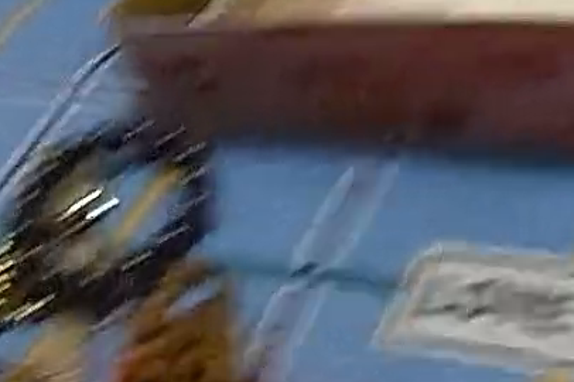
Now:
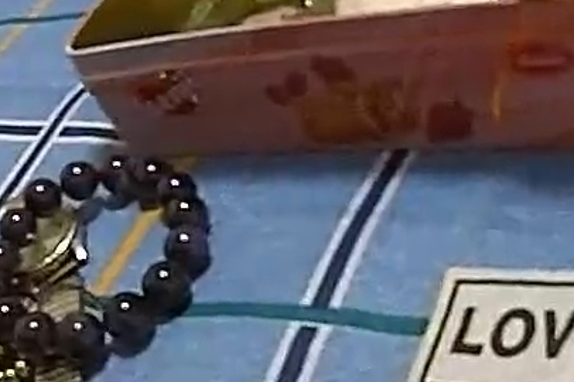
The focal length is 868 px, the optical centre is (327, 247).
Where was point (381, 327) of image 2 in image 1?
[363, 290]
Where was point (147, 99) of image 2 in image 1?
[174, 75]
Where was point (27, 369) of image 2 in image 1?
[50, 307]
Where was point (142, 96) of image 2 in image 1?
[169, 72]
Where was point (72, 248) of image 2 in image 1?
[97, 199]
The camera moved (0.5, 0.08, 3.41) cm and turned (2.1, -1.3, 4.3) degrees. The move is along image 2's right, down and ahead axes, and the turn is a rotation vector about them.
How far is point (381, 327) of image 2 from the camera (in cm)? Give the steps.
Match in image 1: (363, 290)
Lens distortion: small
With the camera's turn undone = (363, 290) rotated by (-2.1, 1.3, -4.3) degrees = (387, 318)
Parallax in y = 318 - 327 = -9 px, too small to triangulate
Depth by eye ~ 21.1 cm
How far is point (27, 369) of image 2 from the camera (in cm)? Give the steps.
Match in image 1: (50, 307)
Lens distortion: too large to triangulate
Depth by eye ~ 24.4 cm
